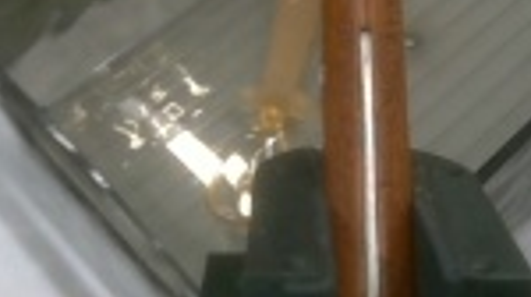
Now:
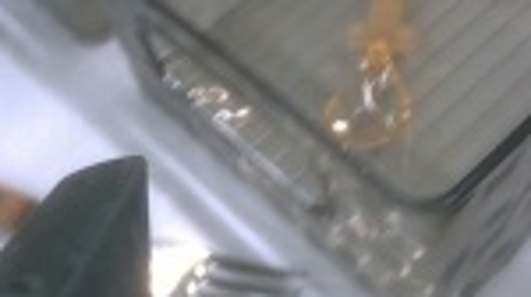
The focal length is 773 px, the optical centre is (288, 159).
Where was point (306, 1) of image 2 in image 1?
[204, 50]
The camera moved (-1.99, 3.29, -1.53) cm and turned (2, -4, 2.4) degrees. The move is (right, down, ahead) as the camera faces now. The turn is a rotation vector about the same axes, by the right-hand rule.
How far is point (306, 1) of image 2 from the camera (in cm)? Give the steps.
In image 1: (204, 50)
Lens distortion: small
With the camera's turn undone = (204, 50) rotated by (-2, 4, -2.4) degrees = (255, 80)
Shift in y = 80 - 1 = 79 px
Pixels from centre = 80 - 159 = -79 px
Depth = (focal length × move down - pixels from centre × move ahead) / shift = (773 × 3.29 - (-79) × (-1.53)) / 79 = (2543.17 - 120.87) / 79 = 2422.3 / 79 = 30.7 cm
